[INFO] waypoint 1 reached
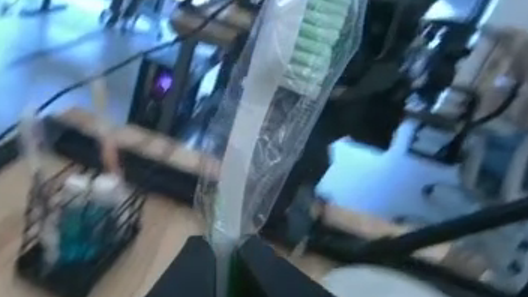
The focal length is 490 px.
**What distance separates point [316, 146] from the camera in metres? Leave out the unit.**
0.620

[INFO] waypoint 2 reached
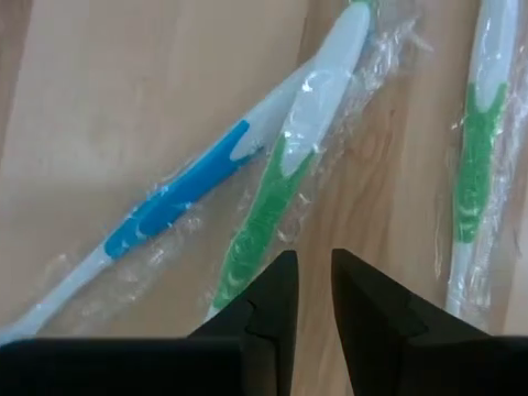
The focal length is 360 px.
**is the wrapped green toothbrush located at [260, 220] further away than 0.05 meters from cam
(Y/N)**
Y

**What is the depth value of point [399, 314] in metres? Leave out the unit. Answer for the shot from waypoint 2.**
0.064

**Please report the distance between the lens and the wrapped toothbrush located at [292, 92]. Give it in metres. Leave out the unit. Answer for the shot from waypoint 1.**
0.117

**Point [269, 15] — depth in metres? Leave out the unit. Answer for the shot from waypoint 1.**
0.115

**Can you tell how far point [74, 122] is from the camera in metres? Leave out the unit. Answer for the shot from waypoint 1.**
0.756

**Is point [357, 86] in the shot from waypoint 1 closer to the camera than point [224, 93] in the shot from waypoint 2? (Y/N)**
N

